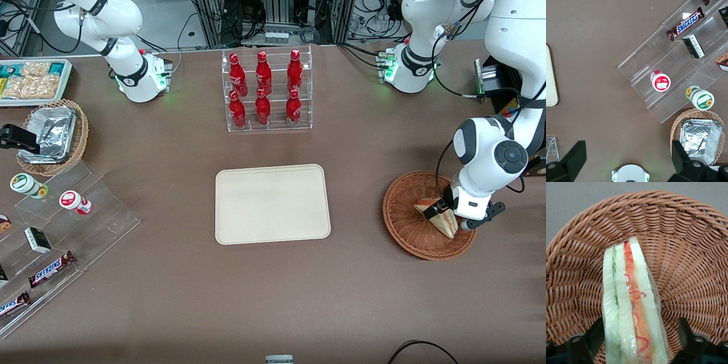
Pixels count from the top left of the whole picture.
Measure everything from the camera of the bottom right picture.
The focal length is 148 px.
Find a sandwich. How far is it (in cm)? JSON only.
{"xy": [631, 307], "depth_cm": 13.2}
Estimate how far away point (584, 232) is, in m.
0.174
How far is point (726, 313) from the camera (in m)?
0.220
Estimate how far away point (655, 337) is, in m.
0.120
